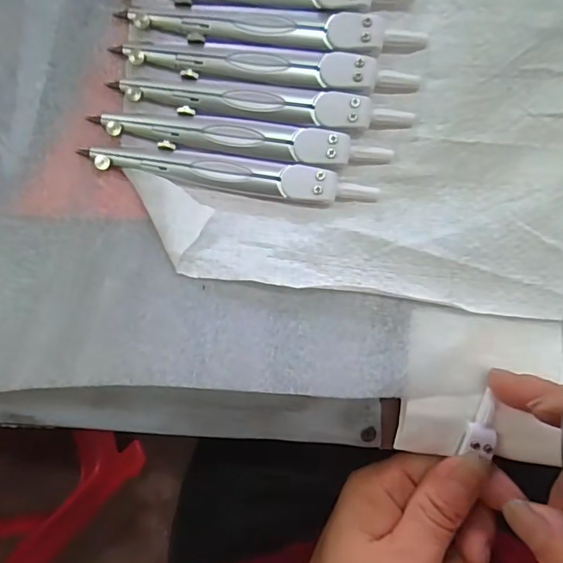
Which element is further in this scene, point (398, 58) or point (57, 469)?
point (57, 469)

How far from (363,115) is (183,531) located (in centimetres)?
35.2

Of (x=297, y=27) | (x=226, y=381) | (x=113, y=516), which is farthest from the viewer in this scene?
(x=113, y=516)

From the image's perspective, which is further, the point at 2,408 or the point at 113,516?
the point at 113,516

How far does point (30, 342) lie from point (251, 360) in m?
0.091

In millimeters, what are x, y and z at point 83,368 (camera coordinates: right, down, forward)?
(-73, 32, 182)

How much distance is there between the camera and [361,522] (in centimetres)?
21.4

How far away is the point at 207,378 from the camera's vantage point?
17.9cm

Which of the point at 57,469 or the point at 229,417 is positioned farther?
the point at 57,469

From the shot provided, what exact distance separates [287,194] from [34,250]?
0.369ft

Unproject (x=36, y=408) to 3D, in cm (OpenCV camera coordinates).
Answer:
(-11.2, 5.8, 22.6)

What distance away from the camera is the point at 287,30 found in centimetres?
20.9

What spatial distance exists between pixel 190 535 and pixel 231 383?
0.897 ft

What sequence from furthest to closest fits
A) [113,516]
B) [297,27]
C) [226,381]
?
[113,516] → [297,27] → [226,381]

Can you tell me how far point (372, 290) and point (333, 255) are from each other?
0.022 m

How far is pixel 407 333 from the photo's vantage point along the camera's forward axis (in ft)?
0.697

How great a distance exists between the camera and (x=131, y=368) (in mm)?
179

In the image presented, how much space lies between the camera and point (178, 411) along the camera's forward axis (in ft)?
0.725

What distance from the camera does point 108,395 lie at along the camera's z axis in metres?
0.221

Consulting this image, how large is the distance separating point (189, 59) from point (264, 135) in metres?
0.046

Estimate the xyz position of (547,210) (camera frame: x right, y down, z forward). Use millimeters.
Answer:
(116, -31, 214)

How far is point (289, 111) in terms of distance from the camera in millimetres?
210

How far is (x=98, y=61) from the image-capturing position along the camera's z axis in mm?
214
